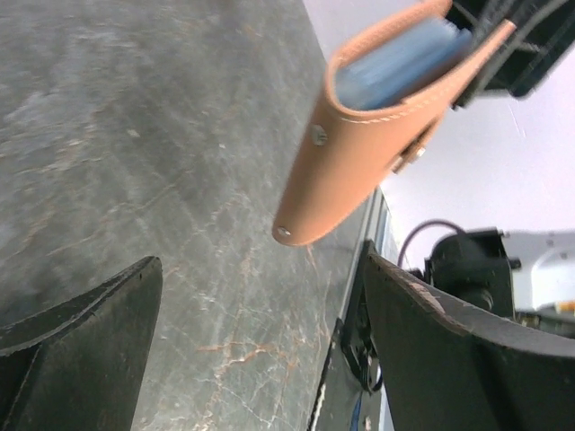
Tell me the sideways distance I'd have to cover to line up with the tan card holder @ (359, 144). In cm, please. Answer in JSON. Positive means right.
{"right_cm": 3.0}
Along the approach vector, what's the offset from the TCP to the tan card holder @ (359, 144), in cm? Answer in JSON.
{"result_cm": 0.9}
